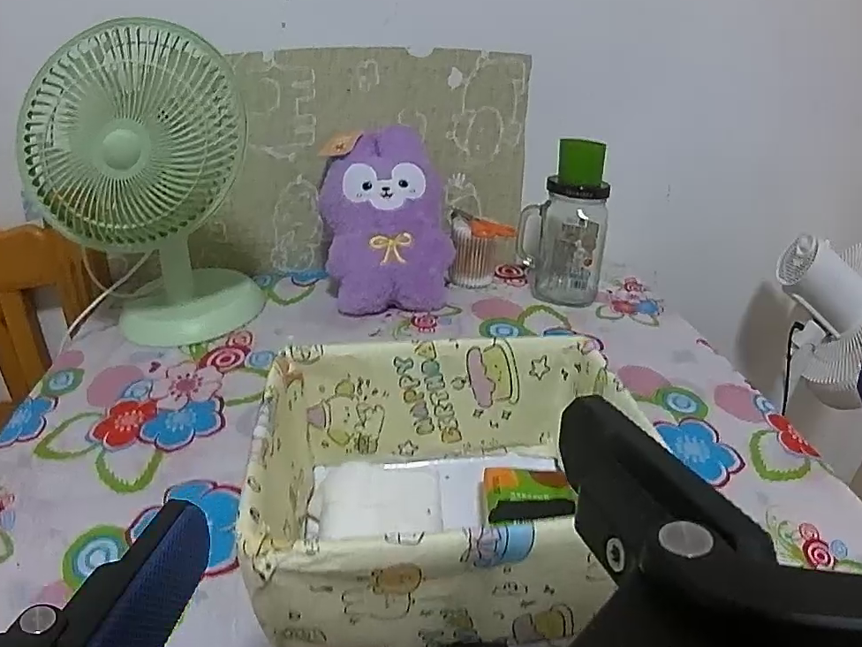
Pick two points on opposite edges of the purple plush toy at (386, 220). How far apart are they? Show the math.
True size ≈ 12.5 cm
Edges: (329, 228), (442, 213)
Apparent size = √((442 - 329)² + (228 - 213)²) = 114 px
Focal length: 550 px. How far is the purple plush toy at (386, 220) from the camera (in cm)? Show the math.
Depth = focal length × true size / apparent size = 550 × 12.5 / 114 = 60.3 cm
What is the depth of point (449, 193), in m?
0.677
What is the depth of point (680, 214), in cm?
73.5
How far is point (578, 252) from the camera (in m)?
0.583
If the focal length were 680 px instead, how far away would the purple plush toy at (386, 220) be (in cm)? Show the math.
Depth = focal length × true size / apparent size = 680 × 12.5 / 114 = 74.6 cm
